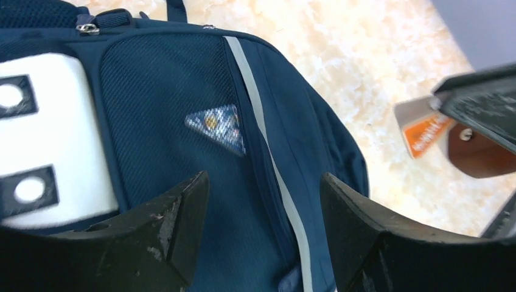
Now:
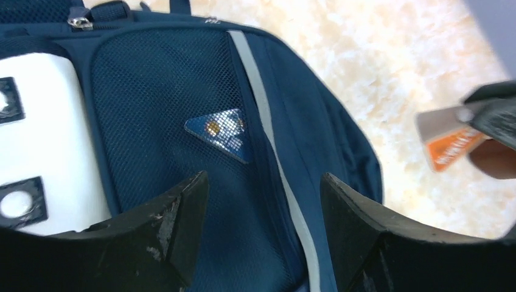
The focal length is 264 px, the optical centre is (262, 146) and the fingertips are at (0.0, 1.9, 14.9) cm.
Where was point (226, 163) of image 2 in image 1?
[223, 155]
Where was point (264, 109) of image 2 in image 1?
[258, 106]
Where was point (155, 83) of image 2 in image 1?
[158, 82]
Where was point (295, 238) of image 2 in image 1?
[287, 224]
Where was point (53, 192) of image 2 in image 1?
[63, 179]
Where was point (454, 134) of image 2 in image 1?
[427, 120]
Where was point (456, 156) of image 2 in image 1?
[430, 142]
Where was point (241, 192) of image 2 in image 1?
[237, 183]
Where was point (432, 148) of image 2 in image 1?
[409, 134]
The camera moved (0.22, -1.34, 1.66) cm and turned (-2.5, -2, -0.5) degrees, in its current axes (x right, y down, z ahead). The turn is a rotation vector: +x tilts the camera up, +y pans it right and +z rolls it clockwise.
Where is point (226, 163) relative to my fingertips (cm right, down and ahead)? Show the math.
Match in image 1: (223, 155)
Lens distortion: small
Without the rotation = (223, 155) rotated by (2.5, 2, 0.5) degrees = (232, 143)
Disparity in y = 143 − 163 = -20 px
Pixels from centre = 143 − 146 = -3 px
Depth = (focal length × move down − pixels from centre × move ahead) ÷ disparity = (264 × (-1.34) − (-3) × 1.66) ÷ (-20) = (-353.76 − (-4.98)) ÷ (-20) = -348.78 ÷ (-20) = 17.4 cm
Right of the camera = (x − centre x) × depth ÷ focal length = (226 − 262) × 17.4 ÷ 264 = -2.4 cm
Down from the camera = (y − centre y) × depth ÷ focal length = (163 − 146) × 17.4 ÷ 264 = 1.1 cm
Offset = (right, down, depth) − fingertips = (-2.4, 1.1, 17.4) − (0.0, 1.9, 14.9) = (-2.4, -0.8, 2.5) cm
Between the fingers? no
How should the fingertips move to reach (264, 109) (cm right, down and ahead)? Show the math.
Match in image 1: (258, 106)
Lens distortion: small
Without the rotation = (258, 106) rotated by (2.5, 2, 0.5) degrees = (268, 94)
Disparity in y = 94 − 109 = -15 px
Pixels from centre = 94 − 146 = -52 px
Depth = (focal length × move down − pixels from centre × move ahead) ÷ disparity = (264 × (-1.34) − (-52) × 1.66) ÷ (-15) = (-353.76 − (-86.32)) ÷ (-15) = -267.44 ÷ (-15) = 17.8 cm
Right of the camera = (x − centre x) × depth ÷ focal length = (264 − 262) × 17.8 ÷ 264 = 0.1 cm
Down from the camera = (y − centre y) × depth ÷ focal length = (109 − 146) × 17.8 ÷ 264 = -2.5 cm
Offset = (right, down, depth) − fingertips = (0.1, -2.5, 17.8) − (0.0, 1.9, 14.9) = (0.1, -4.4, 2.9) cm
Between the fingers? no
